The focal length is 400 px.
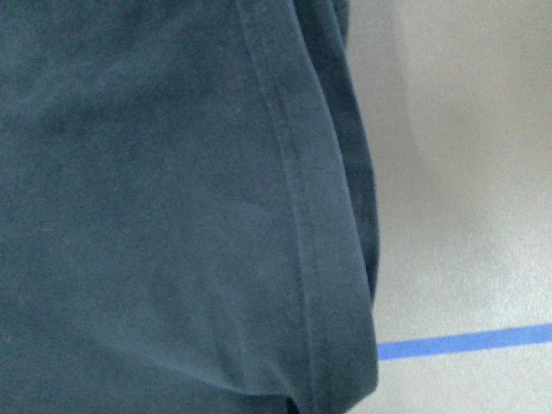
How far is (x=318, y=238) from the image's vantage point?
140 millimetres

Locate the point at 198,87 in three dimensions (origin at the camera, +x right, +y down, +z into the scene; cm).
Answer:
(-3.1, -4.7, 15.9)

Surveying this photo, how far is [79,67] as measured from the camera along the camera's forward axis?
0.541ft

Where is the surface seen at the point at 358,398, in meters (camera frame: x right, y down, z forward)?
(0.028, 0.066, 0.137)

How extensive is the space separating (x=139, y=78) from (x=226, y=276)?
0.289ft

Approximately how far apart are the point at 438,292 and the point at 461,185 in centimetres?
5.2

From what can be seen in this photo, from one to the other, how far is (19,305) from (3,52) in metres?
0.13

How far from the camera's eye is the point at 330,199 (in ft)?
0.46

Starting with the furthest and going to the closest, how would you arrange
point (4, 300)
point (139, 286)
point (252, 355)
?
point (4, 300) > point (139, 286) > point (252, 355)

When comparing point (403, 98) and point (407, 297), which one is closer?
point (403, 98)

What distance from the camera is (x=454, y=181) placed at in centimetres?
16.3

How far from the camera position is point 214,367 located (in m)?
0.18

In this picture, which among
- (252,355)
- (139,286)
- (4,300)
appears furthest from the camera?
(4,300)

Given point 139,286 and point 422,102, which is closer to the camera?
point 422,102

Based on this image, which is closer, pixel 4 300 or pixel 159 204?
pixel 159 204

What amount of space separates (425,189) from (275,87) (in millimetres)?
75

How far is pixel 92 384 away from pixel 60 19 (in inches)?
7.29

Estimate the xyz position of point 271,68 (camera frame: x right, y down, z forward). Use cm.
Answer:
(-0.2, -5.1, 14.9)

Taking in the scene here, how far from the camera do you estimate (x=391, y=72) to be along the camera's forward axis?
0.503ft

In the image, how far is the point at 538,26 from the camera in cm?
14.1

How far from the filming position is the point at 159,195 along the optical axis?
173mm

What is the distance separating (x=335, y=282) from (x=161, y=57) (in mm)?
109

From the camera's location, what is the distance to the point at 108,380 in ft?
0.71
